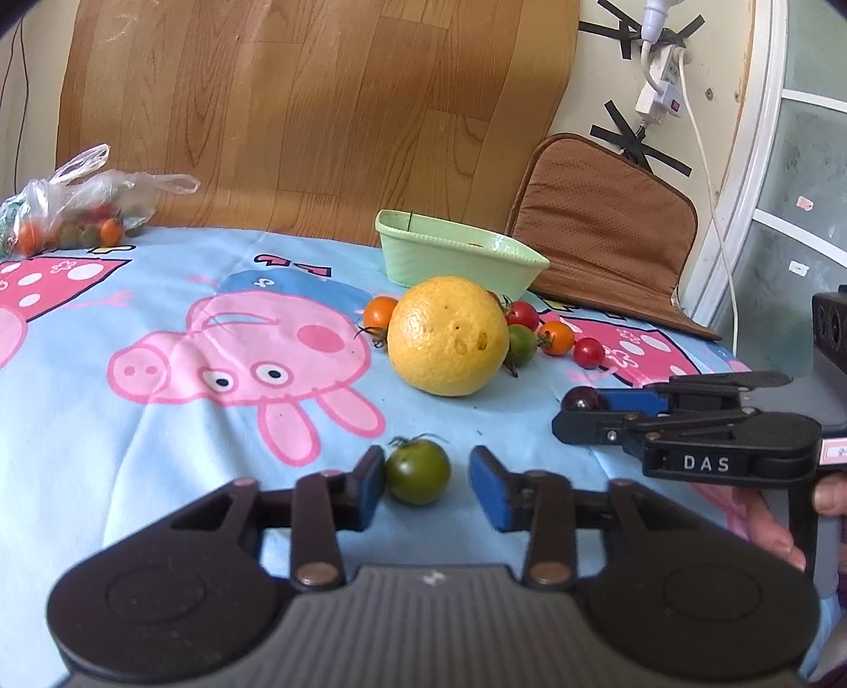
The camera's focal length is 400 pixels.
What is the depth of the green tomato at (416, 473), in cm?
15.8
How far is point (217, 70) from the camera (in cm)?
35.9
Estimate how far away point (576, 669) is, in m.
0.038
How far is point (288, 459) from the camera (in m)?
0.160
